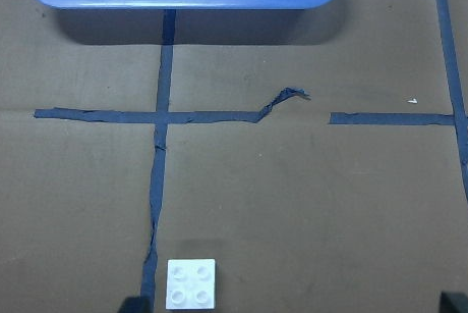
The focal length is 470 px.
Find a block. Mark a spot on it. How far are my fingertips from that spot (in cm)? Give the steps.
Where the fingertips would meet: pixel (292, 306), depth ≈ 16.0 cm
Block: pixel (190, 277), depth ≈ 31.7 cm
Ahead = object depth − fingertip depth = 31.7 − 16.0 = 15.7 cm
Right of the fingertips ≈ -5.6 cm
Down from the fingertips ≈ 3.7 cm
Total distance = √(ahead² + right² + down²) = √(15.7² + (-5.6)² + 3.7²) = 17.1 cm
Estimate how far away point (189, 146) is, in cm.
36.9
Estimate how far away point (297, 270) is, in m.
0.339
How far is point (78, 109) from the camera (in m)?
0.379
